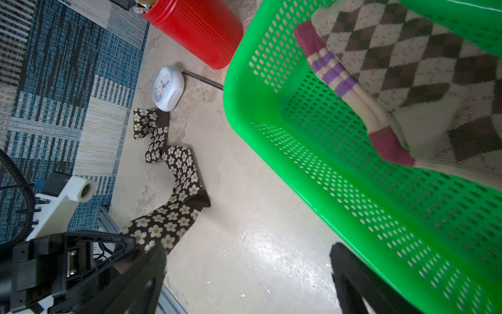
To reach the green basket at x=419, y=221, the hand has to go right.
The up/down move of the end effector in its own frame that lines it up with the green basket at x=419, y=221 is 5.2 centimeters down.
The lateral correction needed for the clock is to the left.
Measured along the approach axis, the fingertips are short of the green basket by 7.5 centimeters.
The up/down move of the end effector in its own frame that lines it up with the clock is 3.4 centimeters up.
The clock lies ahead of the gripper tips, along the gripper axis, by 39.3 centimeters.
